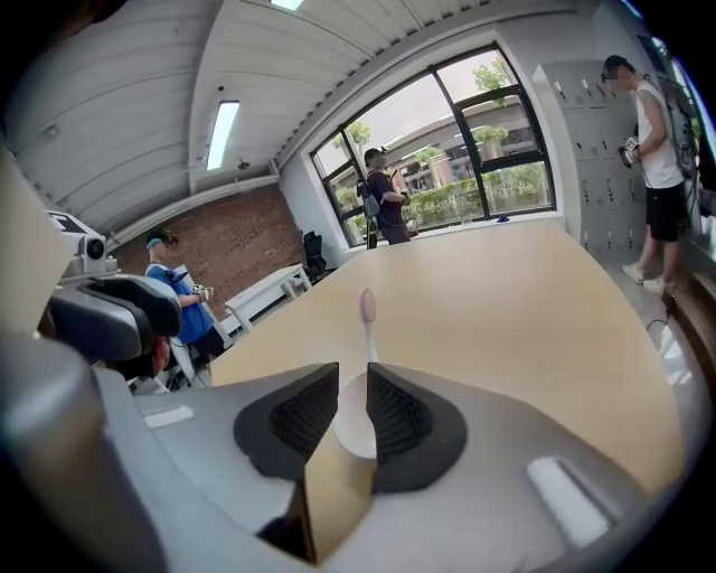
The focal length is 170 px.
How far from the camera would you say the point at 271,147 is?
92.85 inches

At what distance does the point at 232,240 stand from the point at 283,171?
1.795 meters

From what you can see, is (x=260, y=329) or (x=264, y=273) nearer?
(x=260, y=329)

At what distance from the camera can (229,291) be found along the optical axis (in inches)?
106.93

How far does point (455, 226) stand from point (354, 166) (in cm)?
184.9

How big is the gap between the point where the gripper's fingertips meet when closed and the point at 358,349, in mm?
212

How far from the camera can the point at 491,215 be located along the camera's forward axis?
1.726 meters

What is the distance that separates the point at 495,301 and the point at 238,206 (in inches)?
153.90

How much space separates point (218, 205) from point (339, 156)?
2.425 meters

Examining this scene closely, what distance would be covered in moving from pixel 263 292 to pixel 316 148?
288.0 cm

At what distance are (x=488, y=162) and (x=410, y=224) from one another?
130.0 centimetres

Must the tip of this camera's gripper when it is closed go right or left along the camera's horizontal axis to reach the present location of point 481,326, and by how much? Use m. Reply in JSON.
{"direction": "right", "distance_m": 0.207}

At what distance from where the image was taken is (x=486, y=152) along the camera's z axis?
4.623 ft

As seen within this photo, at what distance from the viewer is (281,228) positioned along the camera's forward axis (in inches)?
137.02

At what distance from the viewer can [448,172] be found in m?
1.828

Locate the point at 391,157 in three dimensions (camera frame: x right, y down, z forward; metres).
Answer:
(0.511, -1.815, 2.130)

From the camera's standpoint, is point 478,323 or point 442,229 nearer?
point 478,323

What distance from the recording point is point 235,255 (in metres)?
2.795

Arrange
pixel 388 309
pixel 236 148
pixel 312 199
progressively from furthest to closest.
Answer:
1. pixel 312 199
2. pixel 236 148
3. pixel 388 309

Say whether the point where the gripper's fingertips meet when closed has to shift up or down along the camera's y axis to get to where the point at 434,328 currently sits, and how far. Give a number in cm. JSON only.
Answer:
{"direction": "down", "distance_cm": 3.1}

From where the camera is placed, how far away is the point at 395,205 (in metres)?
1.581

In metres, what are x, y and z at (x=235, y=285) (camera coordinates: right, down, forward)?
(-2.287, 0.102, 2.796)

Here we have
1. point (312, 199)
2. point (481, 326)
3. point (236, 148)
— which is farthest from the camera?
point (312, 199)

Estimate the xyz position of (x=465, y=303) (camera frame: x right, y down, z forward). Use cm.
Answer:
(21.1, 4.5, 29.0)

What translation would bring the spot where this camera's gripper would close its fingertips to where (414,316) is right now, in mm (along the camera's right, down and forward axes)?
(125, 19, 221)

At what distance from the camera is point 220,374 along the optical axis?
0.375m
